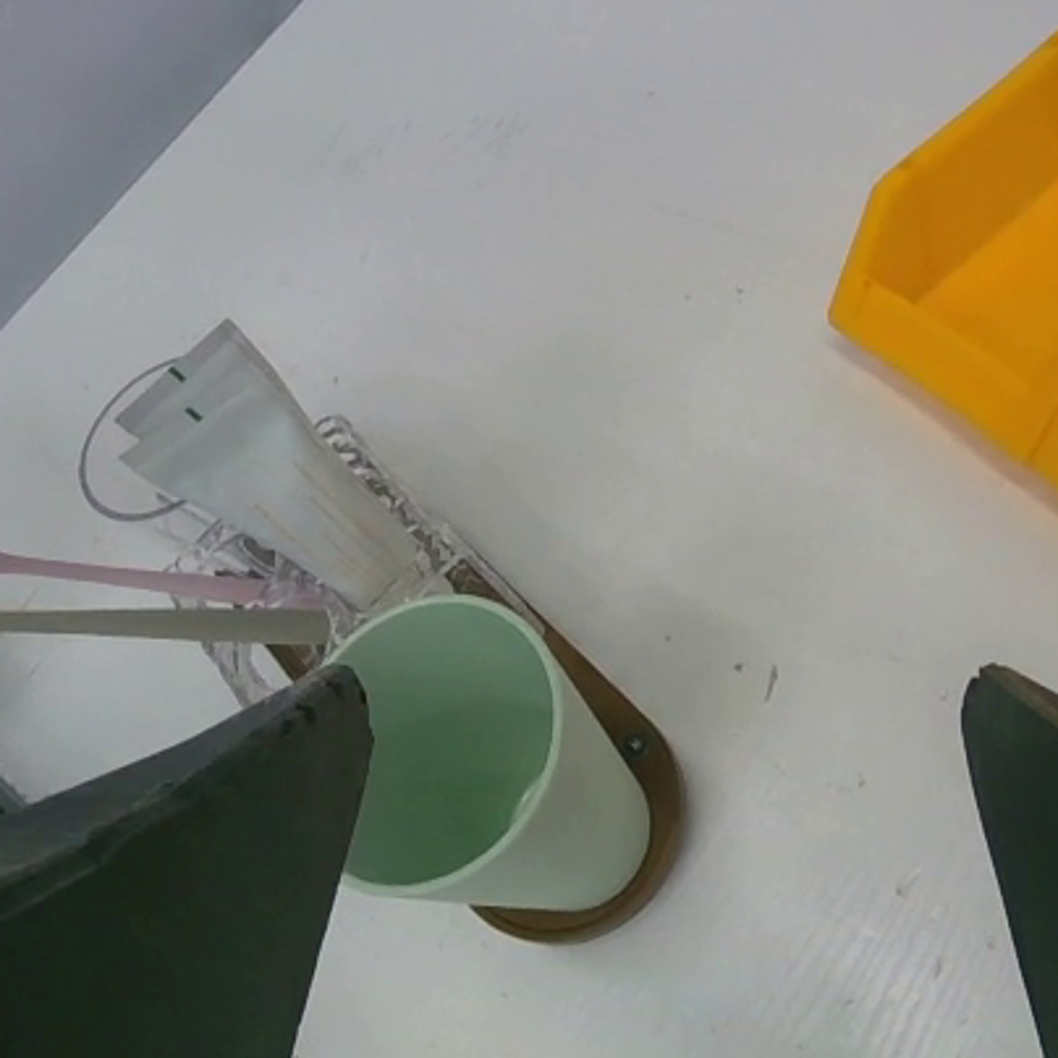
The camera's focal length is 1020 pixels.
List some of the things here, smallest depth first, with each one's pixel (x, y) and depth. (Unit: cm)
- light green cup: [491, 781], 38.7 cm
- brown wooden tray: [645, 750], 40.4 cm

